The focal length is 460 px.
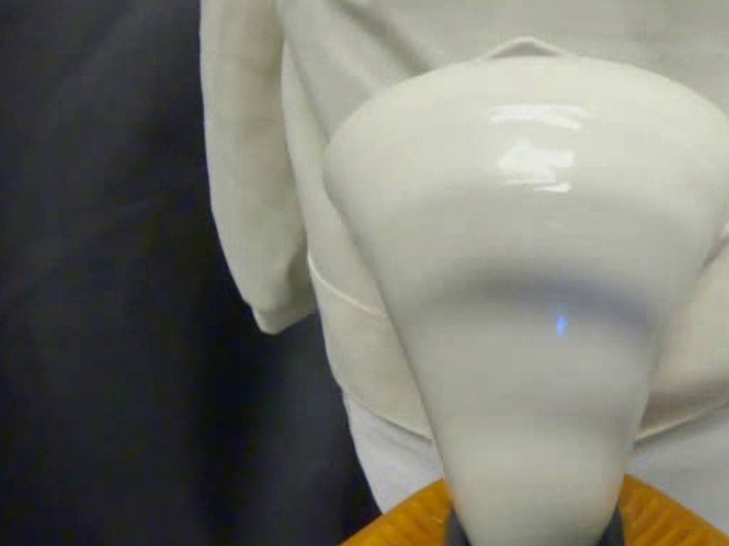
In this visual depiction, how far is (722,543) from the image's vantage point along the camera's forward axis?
0.060 meters

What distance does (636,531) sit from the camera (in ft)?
0.256

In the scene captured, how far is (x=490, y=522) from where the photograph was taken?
90mm

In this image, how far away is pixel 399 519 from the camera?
10.5 centimetres
